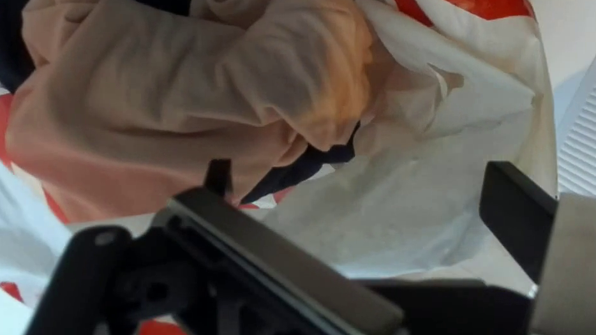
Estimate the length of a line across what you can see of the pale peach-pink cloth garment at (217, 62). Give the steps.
Physical span ≈ 19.2 cm
Edge pixels: (13, 105), (368, 31)
Apparent span = √((368 - 13)² + (105 - 31)²) = 363 px
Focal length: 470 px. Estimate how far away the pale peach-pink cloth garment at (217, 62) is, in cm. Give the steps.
Distance from the camera = focal length · physical span / apparent span = 470 · 19.2 / 363 = 24.9 cm
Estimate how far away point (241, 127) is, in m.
0.247
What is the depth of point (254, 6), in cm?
27.1
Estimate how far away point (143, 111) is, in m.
0.236
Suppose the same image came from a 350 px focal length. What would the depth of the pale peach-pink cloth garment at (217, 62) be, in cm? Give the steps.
Distance from the camera = focal length · physical span / apparent span = 350 · 19.2 / 363 = 18.5 cm
